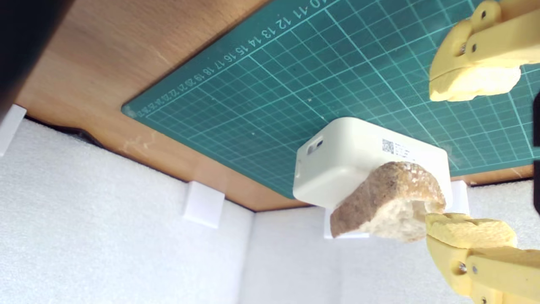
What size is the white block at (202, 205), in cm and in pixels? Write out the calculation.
Physical size ≈ 6.8 cm
Opposite edges: (199, 223), (207, 186)
Size in the image = √((207 − 199)² + (223 − 186)²) = 38 px
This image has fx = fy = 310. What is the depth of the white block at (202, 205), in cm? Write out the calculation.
Distance = focal length × physical size ÷ size in the image = 310 × 6.8 ÷ 38 = 55.5 cm
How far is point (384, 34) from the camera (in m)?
0.221
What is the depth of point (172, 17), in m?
0.240
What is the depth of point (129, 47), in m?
0.279
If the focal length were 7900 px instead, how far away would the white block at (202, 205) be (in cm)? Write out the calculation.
Distance = focal length × physical size ÷ size in the image = 7900 × 6.8 ÷ 38 = 1413.7 cm
